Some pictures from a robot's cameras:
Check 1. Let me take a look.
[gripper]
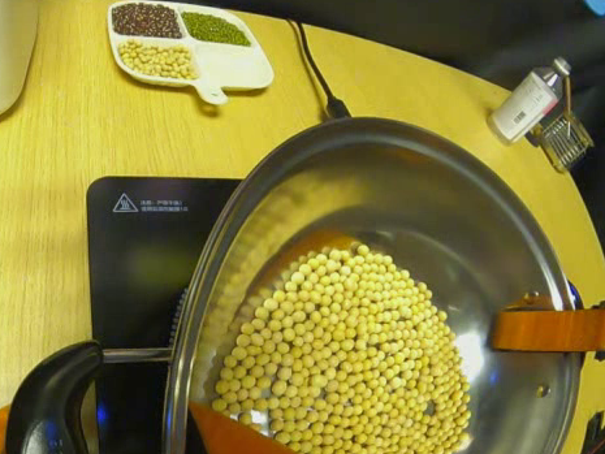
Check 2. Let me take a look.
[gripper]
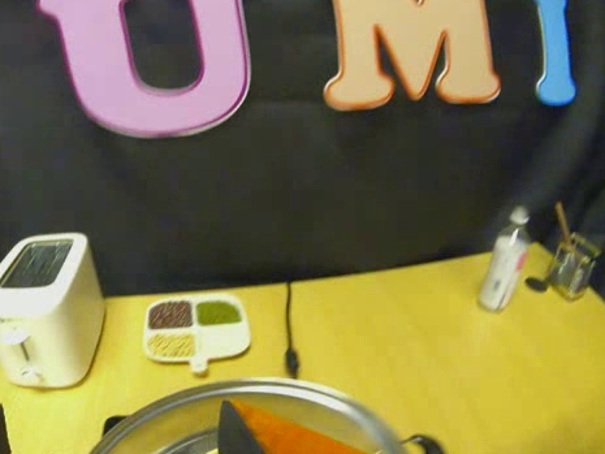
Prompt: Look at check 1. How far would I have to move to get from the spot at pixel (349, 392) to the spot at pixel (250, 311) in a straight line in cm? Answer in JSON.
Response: {"answer_cm": 7.7}

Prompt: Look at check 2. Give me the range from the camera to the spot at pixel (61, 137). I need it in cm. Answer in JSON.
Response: {"answer_cm": 47.8}

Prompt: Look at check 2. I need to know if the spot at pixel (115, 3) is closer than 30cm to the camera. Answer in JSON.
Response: {"answer": false}

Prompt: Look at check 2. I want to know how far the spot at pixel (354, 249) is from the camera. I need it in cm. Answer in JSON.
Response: {"answer_cm": 68.2}

